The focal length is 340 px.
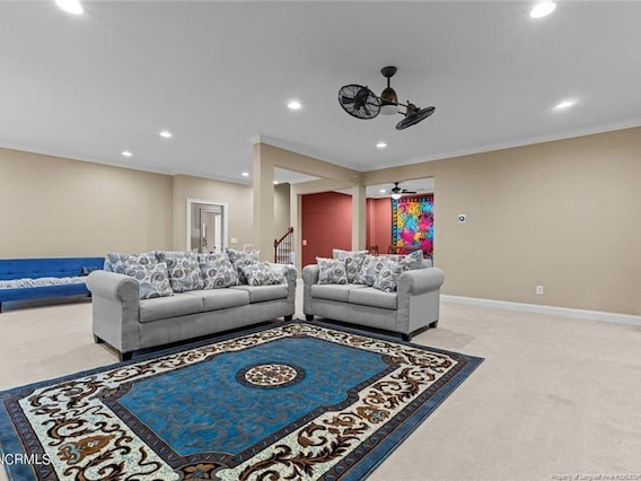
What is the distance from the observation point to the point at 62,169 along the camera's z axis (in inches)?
239

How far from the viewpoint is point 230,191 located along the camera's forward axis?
8836 mm

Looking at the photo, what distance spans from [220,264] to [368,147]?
130 inches

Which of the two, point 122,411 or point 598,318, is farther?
point 598,318

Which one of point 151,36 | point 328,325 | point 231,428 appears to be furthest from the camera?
point 328,325

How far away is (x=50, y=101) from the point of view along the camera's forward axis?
12.5ft

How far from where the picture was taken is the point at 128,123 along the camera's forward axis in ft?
15.2

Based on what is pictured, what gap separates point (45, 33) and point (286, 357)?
3253 mm

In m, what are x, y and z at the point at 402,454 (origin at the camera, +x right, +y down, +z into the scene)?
(0.40, 1.06, 1.70)

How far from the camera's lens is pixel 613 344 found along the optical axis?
360 centimetres

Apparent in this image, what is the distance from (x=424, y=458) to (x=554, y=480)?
549 mm

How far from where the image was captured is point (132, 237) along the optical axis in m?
7.13

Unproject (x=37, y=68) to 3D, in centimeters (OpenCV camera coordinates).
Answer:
(-264, -161, 308)

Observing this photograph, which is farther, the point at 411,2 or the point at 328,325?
the point at 328,325

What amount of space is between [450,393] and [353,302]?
5.61 ft

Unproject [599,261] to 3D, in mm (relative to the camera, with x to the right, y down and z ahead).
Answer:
(3874, 291, 4831)

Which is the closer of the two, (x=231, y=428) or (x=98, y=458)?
(x=98, y=458)

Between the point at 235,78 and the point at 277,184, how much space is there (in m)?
7.32

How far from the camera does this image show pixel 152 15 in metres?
2.39

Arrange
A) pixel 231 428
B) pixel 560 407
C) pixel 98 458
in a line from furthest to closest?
pixel 560 407 → pixel 231 428 → pixel 98 458

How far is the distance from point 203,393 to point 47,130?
16.0 feet

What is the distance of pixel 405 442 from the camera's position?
5.90 ft

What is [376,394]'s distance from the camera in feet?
7.58
